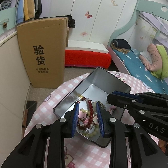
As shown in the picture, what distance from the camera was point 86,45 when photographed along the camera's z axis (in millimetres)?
1151

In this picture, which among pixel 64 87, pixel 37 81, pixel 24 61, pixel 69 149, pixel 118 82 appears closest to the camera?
pixel 69 149

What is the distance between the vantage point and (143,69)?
1.017m

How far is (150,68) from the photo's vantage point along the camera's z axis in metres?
1.005

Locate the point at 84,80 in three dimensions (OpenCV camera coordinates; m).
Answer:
(0.001, -0.007, 0.152)

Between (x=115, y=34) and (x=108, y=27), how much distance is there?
0.664 ft

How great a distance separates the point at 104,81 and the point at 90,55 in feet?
3.336

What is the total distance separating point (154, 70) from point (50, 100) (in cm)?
152.4

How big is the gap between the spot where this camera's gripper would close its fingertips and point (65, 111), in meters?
0.062

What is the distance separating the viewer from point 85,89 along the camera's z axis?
20.3 centimetres

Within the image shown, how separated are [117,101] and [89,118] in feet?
0.259

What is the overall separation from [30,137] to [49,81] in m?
0.942

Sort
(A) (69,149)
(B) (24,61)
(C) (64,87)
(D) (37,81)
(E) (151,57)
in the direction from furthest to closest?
(E) (151,57)
(D) (37,81)
(B) (24,61)
(C) (64,87)
(A) (69,149)

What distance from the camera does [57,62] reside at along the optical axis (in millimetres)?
739

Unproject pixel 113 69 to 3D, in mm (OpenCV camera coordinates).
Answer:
(564, -288, 1453)

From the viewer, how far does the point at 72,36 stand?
3.844ft

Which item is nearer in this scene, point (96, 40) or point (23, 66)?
point (23, 66)

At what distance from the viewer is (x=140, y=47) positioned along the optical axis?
1398 millimetres

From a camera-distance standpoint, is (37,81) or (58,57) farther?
(37,81)

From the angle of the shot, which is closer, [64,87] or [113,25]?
[64,87]

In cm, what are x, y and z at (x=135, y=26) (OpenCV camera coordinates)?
(100.6, -114.2, 101.8)

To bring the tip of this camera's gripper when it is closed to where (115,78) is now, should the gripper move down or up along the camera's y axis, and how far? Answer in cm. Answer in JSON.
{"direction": "up", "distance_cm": 5.1}

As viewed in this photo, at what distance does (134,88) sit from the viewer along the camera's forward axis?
261 millimetres

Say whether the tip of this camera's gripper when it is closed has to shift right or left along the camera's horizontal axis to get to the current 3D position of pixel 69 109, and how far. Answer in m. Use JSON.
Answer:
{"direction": "left", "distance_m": 0.038}

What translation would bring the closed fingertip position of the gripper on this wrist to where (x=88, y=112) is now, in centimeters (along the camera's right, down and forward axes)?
(0.6, 2.6, 4.3)

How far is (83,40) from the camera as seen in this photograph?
1.262 m

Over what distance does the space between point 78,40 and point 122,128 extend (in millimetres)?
1443
